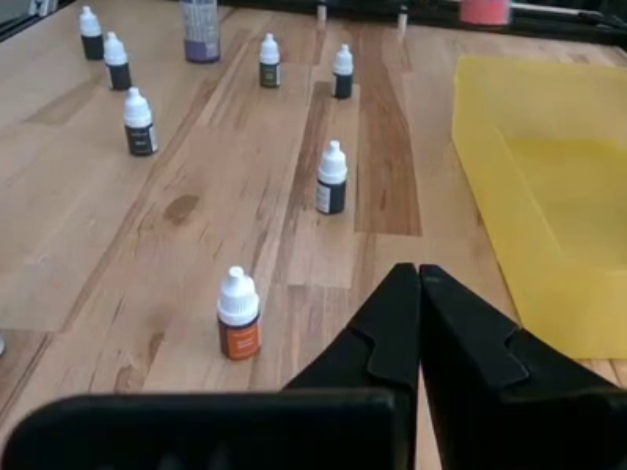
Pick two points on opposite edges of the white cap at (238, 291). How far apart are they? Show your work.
Physical span: about 2.7 cm
Edges: (238, 268), (238, 326)
Span in pixels = 326 - 268 = 58 px
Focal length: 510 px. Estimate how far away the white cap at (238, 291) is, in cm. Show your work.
Distance from the camera = focal length * physical span / span in pixels = 510 * 2.7 / 58 = 23.7 cm
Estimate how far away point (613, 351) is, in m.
0.254
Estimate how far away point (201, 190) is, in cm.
34.7
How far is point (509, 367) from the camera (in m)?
0.062
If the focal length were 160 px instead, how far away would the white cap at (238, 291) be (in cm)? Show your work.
Distance from the camera = focal length * physical span / span in pixels = 160 * 2.7 / 58 = 7.4 cm
